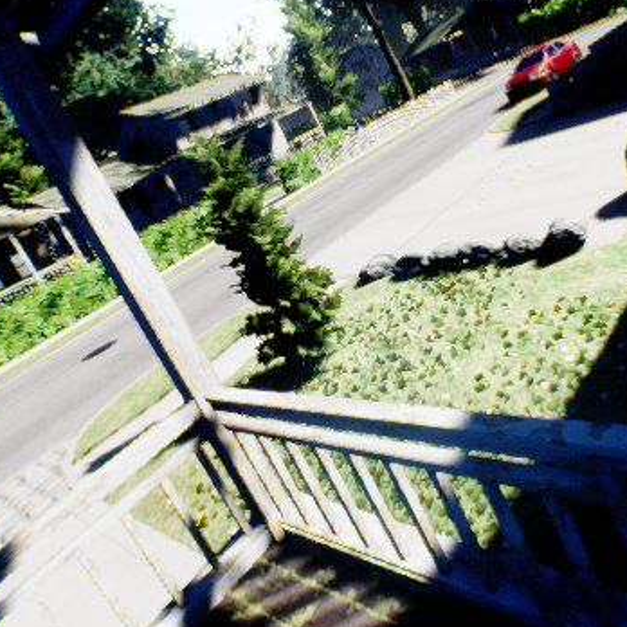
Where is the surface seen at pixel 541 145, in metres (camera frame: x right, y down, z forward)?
(6.12, -4.52, 14.61)

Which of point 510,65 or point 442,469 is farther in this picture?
point 510,65

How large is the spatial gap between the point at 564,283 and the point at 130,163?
44.7 meters

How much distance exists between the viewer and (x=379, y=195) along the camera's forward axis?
736 inches

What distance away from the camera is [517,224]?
10045 mm

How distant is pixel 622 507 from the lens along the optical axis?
70.9 inches

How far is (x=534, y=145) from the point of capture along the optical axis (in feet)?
49.2

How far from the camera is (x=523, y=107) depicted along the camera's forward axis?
69.1 feet

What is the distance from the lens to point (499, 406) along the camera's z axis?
5724 millimetres

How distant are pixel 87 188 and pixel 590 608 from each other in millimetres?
3129

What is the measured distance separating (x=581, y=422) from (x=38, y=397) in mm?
15573

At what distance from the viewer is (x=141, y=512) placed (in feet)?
24.2

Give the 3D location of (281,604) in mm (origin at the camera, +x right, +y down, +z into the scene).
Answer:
(-155, 1579, 3413)

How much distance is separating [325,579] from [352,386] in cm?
427

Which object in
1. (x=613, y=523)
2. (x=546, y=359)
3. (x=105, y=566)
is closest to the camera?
(x=613, y=523)

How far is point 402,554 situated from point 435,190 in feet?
44.3

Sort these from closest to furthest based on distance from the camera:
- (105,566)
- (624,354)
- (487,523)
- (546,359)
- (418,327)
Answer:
1. (487,523)
2. (624,354)
3. (546,359)
4. (105,566)
5. (418,327)

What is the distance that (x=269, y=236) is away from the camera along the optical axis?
776 centimetres

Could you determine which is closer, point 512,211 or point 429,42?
point 512,211

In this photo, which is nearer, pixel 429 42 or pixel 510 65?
pixel 510 65

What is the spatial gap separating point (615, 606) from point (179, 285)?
19591 mm

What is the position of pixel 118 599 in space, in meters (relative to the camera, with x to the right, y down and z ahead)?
(-1.03, 1.50, 3.37)

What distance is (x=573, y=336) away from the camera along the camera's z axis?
615cm
